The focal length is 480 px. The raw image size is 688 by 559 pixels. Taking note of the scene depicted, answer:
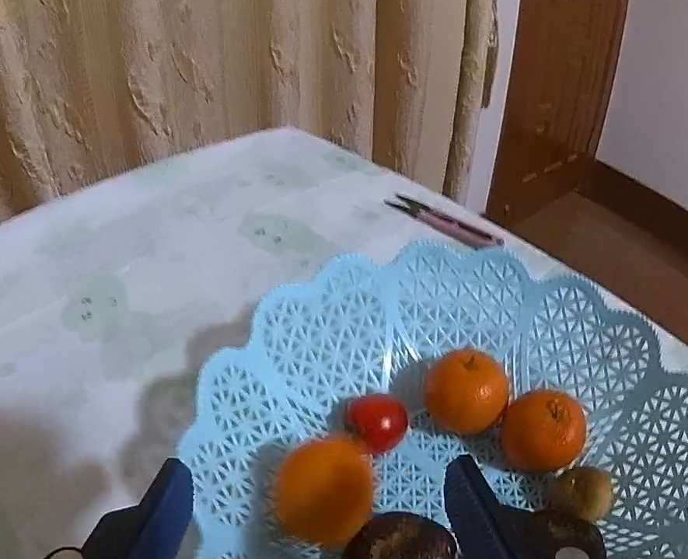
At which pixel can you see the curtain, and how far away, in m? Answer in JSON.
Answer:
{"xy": [91, 23], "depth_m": 0.471}

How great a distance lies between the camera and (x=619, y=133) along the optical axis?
77.91 inches

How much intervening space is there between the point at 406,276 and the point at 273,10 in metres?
0.557

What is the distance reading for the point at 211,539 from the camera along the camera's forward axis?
0.122m

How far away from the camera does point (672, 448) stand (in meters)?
0.166

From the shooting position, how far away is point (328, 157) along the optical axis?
17.65 inches

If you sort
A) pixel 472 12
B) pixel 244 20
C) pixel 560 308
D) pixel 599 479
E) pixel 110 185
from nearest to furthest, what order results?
pixel 599 479
pixel 560 308
pixel 110 185
pixel 244 20
pixel 472 12

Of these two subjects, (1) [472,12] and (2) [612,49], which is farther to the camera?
(2) [612,49]

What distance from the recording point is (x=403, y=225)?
35.7cm

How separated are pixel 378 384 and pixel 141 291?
0.538 ft

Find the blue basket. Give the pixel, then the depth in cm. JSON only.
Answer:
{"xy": [659, 452], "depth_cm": 17.0}

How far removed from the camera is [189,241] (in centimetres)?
33.1

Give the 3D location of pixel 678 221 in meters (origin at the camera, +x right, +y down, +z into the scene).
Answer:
(1.612, -0.336, 1.895)

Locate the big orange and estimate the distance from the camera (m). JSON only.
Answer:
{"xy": [323, 500], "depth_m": 0.145}

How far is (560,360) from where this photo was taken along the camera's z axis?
0.723ft

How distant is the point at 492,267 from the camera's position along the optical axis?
9.22 inches

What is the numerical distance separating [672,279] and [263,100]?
1.840m

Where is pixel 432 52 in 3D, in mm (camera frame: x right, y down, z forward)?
(162, -415, 791)

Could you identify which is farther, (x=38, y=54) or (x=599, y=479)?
(x=38, y=54)

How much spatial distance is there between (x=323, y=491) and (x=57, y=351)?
191 millimetres

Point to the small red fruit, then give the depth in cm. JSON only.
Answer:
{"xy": [375, 420], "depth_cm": 19.2}

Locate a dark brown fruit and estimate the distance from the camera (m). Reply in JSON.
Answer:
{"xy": [395, 556], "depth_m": 0.141}

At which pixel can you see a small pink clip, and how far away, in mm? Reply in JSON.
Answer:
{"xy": [447, 224], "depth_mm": 361}
